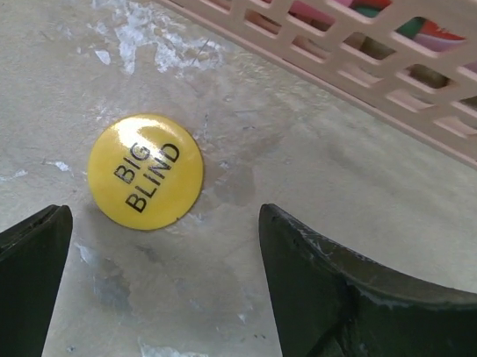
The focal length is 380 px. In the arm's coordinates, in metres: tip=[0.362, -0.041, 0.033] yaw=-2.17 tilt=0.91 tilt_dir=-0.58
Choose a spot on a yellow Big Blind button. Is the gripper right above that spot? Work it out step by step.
Yellow Big Blind button: at (146, 170)
Going straight down, the gripper lands at: (165, 211)
Offset right in the image ≈ -0.009 m
Offset up in the image ≈ 0.017 m
Image right, in the arm's axes = (cos(yaw), sin(yaw)) = (cos(-2.17), sin(-2.17)) = (-0.564, -0.826)
Image up, in the arm's axes = (-sin(yaw), cos(yaw)) = (0.826, -0.564)
Move = offset right × image right + offset up × image up = -0.009 × (-0.564, -0.826) + 0.017 × (0.826, -0.564) = (0.019, -0.002) m
New position = tip + move = (0.362, -0.041) + (0.019, -0.002) = (0.381, -0.043) m
Length of the move = √(0.019² + (-0.002)²) = 0.019 m
Lined up (within 0.02 m)? 0.019 < 0.02, so yes
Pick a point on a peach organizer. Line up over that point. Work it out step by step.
Peach organizer: at (367, 50)
Going straight down, the gripper lands at: (165, 211)
Offset right in the image ≈ 0.069 m
Offset up in the image ≈ 0.055 m
Image right, in the arm's axes = (cos(yaw), sin(yaw)) = (cos(-2.17), sin(-2.17)) = (-0.564, -0.826)
Image up, in the arm's axes = (-sin(yaw), cos(yaw)) = (0.826, -0.564)
Move = offset right × image right + offset up × image up = 0.069 × (-0.564, -0.826) + 0.055 × (0.826, -0.564) = (0.007, -0.088) m
New position = tip + move = (0.362, -0.041) + (0.007, -0.088) = (0.369, -0.129) m
Length of the move = √(0.007² + (-0.088)²) = 0.088 m
Already lined up (within 0.02 m)? 0.088 ≥ 0.02, so no
